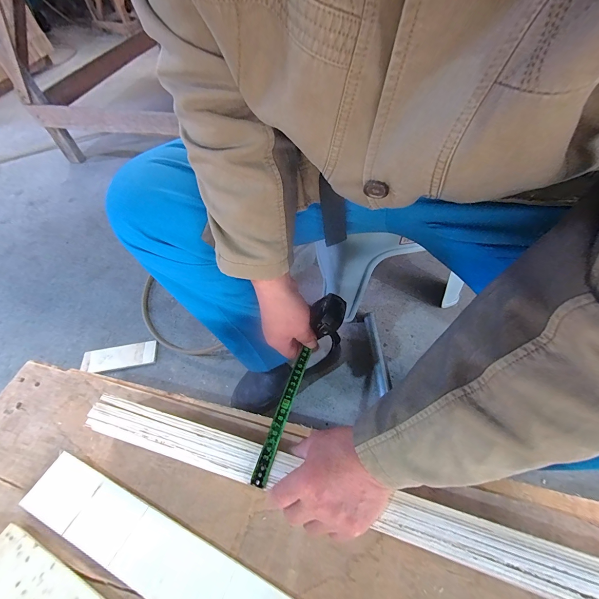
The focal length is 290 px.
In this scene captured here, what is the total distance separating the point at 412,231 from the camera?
382 millimetres

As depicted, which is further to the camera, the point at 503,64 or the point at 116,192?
the point at 116,192

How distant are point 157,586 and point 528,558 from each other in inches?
15.99

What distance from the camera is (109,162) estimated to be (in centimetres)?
125.4

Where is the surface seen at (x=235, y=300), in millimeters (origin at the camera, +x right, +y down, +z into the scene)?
(-106, 3, 482)

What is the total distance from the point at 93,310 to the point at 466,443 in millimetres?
939

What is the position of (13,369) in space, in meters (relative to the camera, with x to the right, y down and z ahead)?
(-0.725, 0.179, 0.724)

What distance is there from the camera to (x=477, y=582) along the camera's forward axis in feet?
1.107

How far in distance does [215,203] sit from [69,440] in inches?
17.10

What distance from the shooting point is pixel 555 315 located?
7.20 inches

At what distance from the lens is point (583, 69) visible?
4.32 inches

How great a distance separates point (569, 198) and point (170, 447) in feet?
1.643

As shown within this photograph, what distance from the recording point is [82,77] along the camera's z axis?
1.268 m

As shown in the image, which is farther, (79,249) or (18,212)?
(18,212)

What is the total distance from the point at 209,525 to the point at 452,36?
0.525m

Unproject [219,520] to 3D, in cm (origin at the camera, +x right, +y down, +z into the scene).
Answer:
(-10.5, 29.4, 37.8)

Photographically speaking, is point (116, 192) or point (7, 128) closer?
point (116, 192)

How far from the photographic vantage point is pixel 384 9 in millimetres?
160

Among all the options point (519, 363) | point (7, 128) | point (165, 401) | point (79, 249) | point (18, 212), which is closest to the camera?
point (519, 363)

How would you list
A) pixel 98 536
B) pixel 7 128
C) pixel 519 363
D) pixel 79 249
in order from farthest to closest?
1. pixel 7 128
2. pixel 79 249
3. pixel 98 536
4. pixel 519 363

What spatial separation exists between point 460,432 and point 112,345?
799mm

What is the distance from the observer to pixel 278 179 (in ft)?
1.042

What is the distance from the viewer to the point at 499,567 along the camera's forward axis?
28.8 centimetres
